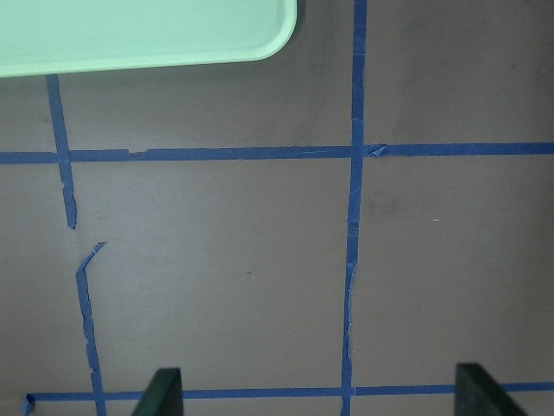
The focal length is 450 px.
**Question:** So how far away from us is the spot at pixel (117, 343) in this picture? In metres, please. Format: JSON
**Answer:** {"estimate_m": 0.427}

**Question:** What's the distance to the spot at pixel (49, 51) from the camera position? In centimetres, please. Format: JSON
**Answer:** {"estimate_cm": 34.9}

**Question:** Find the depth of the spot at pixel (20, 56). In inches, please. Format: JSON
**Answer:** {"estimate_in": 13.8}

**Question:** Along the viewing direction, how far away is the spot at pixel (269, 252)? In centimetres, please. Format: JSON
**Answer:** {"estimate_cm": 40.2}

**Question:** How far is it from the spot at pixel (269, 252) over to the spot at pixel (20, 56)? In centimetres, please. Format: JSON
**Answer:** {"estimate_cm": 25.4}

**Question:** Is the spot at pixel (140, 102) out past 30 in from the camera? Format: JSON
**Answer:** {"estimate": false}

